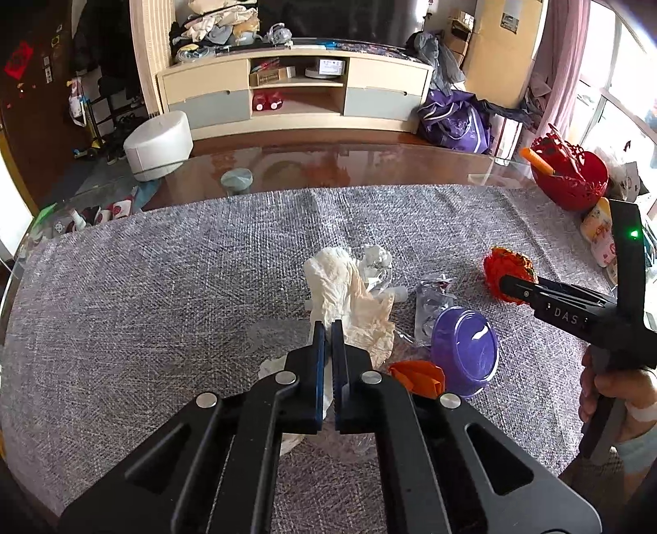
1. Which one's further back, the crumpled tissue at (343,288) or the point at (180,235)?
the point at (180,235)
2. Report the depth value at the grey tablecloth at (164,267). Use cm.
~21.4 centimetres
3. Given the point at (489,310) and the point at (302,460), return the one closer to the camera.
the point at (302,460)
4. camera to the point at (188,92) distance pls
Use cm.
~93.1 centimetres
5. What's the distance from my viewpoint to the point at (147,250) in cm?
~22.3 centimetres
6. Give the depth of the point at (160,271) relative to the camera. Use cm.
~21.1 centimetres
7. what depth is the point at (496,291) at
Use cm.
~21.7 centimetres
